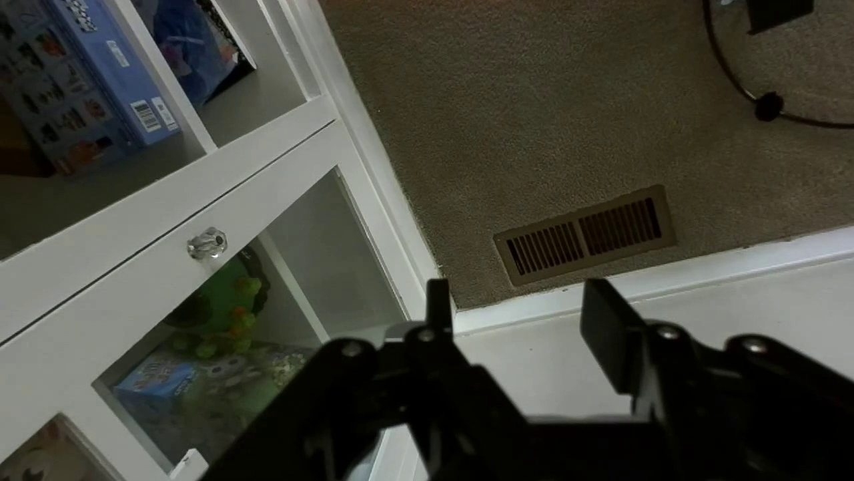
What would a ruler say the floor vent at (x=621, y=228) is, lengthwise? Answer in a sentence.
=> The estimate for the length of the floor vent at (x=621, y=228) is 32.9 cm.
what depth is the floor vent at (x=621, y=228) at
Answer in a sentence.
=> The estimated depth of the floor vent at (x=621, y=228) from the camera is 95.0 cm.
